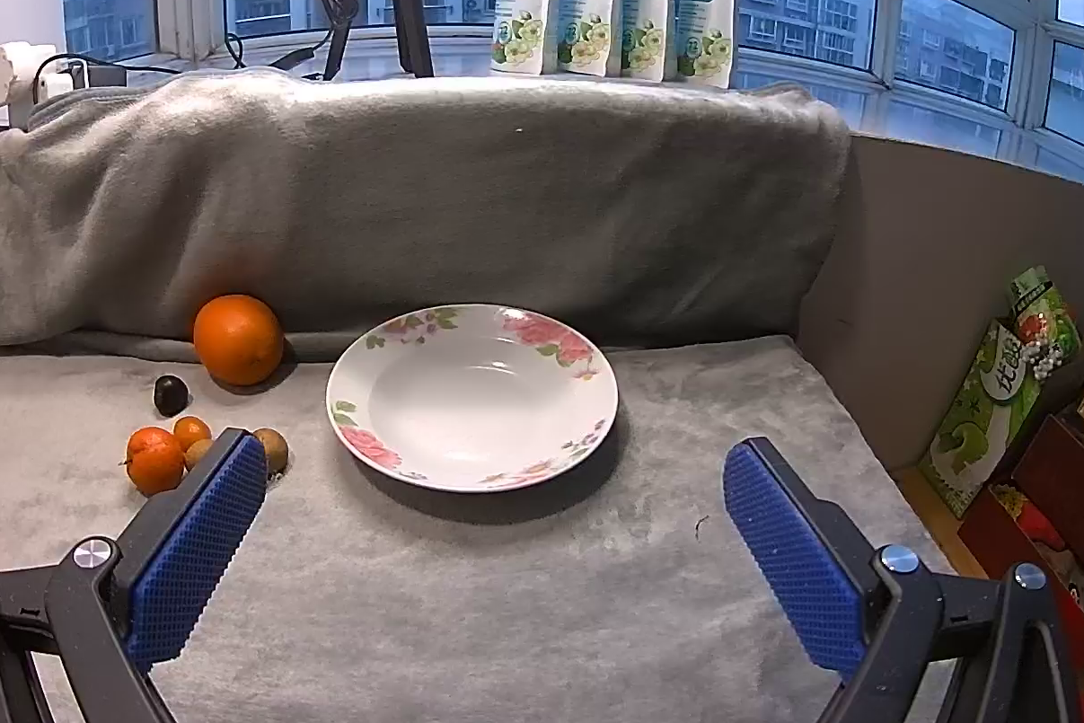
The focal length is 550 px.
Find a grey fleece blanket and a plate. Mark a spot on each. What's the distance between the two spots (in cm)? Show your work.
Grey fleece blanket: at (488, 612), depth: about 22.6 cm
Plate: at (398, 442), depth: about 31.7 cm
Gap across the image: about 8.0 cm
Depth gap = 31.7 - 22.6 = 9.1 cm
Straight-line distance = sqrt(gap across the image^2 + depth gap^2) = sqrt(8.0^2 + 9.1^2) = 12.1 cm
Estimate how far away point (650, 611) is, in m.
0.222
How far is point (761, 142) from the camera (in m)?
0.356
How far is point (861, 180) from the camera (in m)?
0.381
